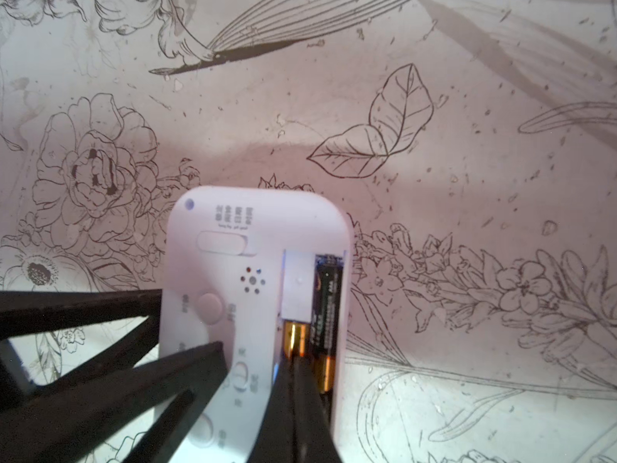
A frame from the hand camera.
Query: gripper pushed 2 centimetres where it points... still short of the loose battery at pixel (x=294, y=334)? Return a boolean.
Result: False
